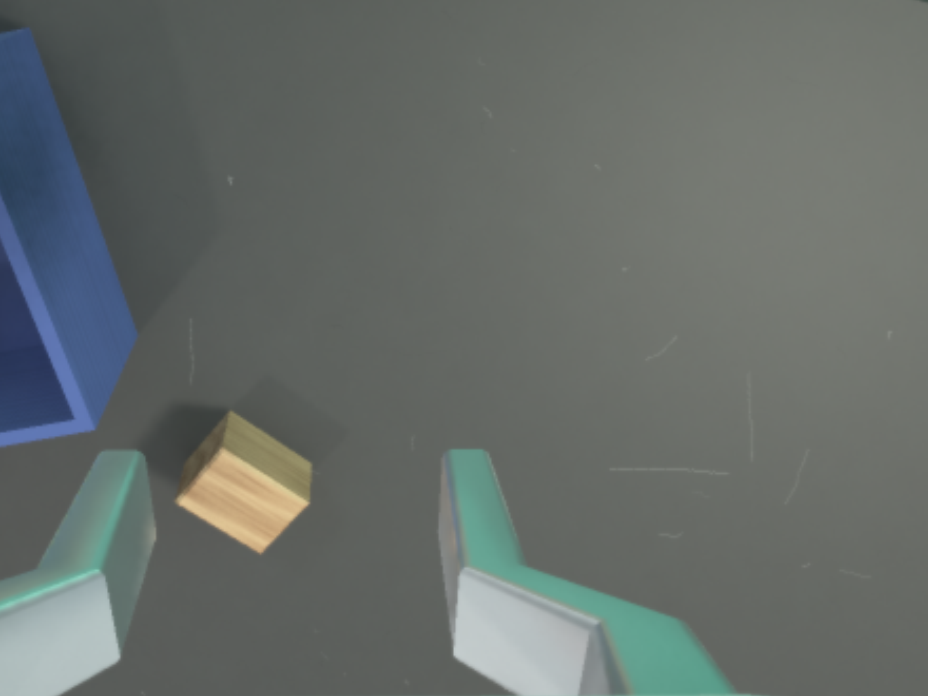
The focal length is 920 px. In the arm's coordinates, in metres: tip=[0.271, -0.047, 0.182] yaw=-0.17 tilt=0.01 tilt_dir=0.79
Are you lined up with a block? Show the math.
Block: at (245, 484)
Where the gripper would land: (317, 240)
Offset right in the image ≈ -0.023 m
Offset up in the image ≈ -0.068 m
Image right, in the arm's axes = (cos(yaw), sin(yaw)) = (cos(-0.17), sin(-0.17)) = (0.986, -0.169)
Image up, in the arm's axes = (-sin(yaw), cos(yaw)) = (0.169, 0.986)
Move = offset right * image right + offset up * image up = -0.023 * (0.986, -0.169) + (-0.068) * (0.169, 0.986) = (-0.034, -0.063) m
Goal = tip + move = (0.271, -0.047) + (-0.034, -0.063) = (0.237, -0.110) m
Distance to move = sqrt((-0.034)^2 + (-0.063)^2) = 0.072 m
Lined up (within 0.02 m)? 0.072 >= 0.02, so no
